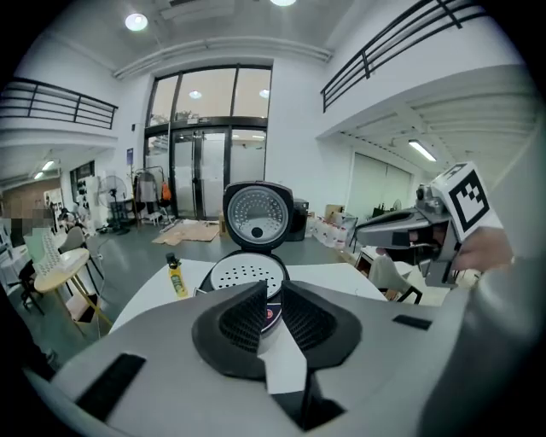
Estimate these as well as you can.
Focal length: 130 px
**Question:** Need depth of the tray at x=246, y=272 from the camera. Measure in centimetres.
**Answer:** 44.7 centimetres

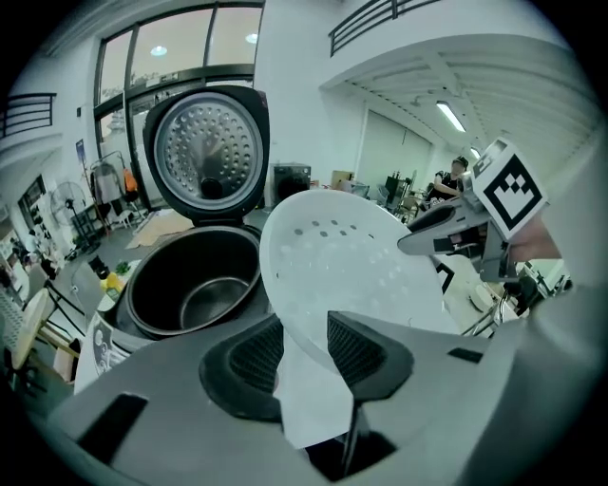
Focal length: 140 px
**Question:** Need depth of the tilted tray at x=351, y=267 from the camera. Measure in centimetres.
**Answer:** 13.9 centimetres

